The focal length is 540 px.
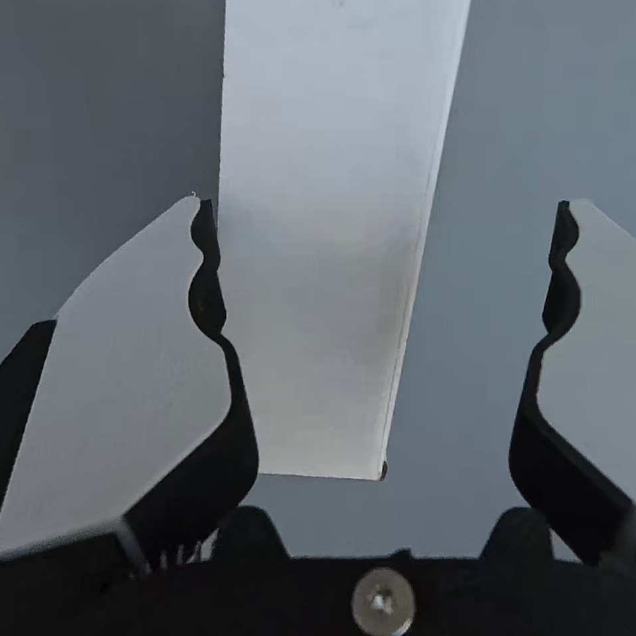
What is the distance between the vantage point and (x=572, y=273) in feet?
0.304

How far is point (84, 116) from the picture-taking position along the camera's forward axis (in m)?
0.229

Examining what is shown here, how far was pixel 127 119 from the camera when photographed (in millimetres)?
228

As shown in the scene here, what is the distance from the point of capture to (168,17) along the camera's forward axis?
0.205 meters

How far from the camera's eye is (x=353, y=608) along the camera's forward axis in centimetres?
5.5

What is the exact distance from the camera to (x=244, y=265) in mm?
142

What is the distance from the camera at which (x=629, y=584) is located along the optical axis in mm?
53

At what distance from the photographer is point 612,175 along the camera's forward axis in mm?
221

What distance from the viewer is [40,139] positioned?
235 millimetres
